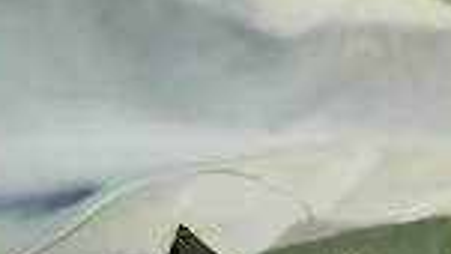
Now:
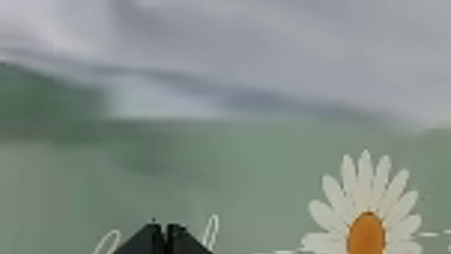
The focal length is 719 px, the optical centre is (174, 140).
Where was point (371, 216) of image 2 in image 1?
out of view
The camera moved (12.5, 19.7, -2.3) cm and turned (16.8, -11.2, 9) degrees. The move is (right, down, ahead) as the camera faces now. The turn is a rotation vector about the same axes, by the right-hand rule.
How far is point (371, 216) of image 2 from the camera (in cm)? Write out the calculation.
In image 1: out of view, so can't triangulate
Estimated depth ≈ 48.4 cm
